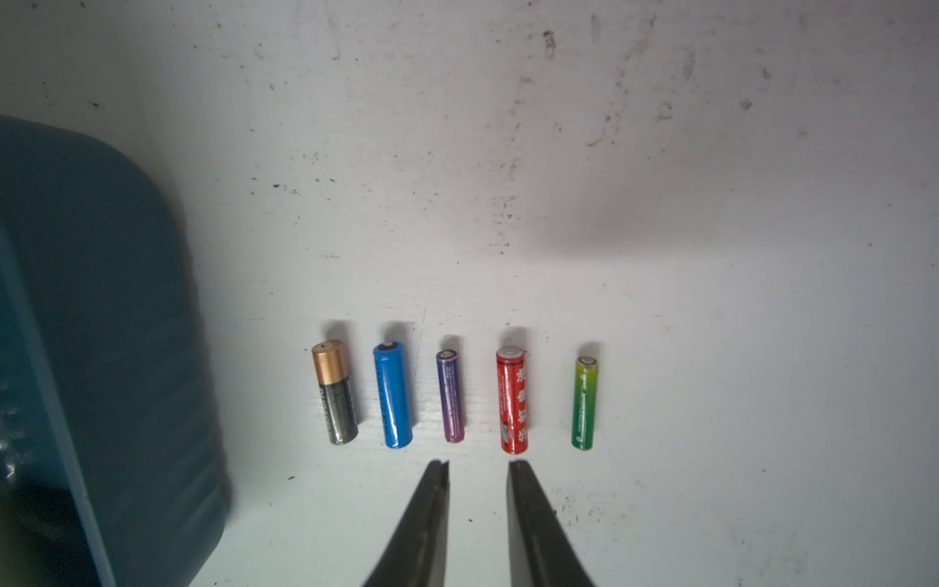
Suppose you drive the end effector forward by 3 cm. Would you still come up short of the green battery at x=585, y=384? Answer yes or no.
yes
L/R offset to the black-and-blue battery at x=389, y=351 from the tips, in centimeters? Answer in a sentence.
The lateral shift required before the jaws line up with the black-and-blue battery at x=389, y=351 is 3.8 cm left.
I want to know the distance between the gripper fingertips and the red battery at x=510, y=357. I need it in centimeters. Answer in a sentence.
Measured from the fingertips, the red battery at x=510, y=357 is 6.1 cm away.
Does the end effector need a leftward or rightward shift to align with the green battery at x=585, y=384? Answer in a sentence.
Relative to the gripper, the green battery at x=585, y=384 is on the right.
